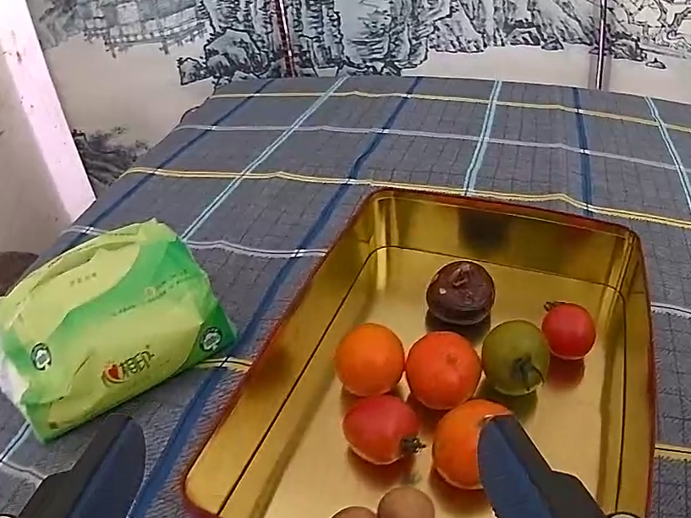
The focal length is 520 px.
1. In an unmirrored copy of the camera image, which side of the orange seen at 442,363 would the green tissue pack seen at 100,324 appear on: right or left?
left
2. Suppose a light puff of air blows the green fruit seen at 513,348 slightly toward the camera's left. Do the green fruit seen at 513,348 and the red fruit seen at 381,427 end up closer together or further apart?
closer together
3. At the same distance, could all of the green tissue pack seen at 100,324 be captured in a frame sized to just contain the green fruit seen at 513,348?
no
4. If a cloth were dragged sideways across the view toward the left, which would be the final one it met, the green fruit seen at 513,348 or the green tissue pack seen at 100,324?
the green tissue pack
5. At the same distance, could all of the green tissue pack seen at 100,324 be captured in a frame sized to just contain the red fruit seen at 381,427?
no
